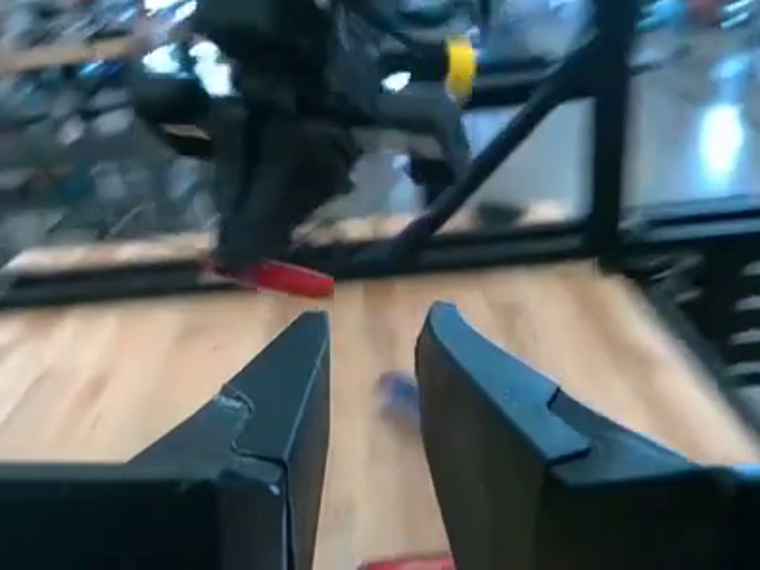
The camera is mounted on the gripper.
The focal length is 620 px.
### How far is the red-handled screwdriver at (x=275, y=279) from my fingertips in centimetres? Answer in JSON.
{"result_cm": 20.6}

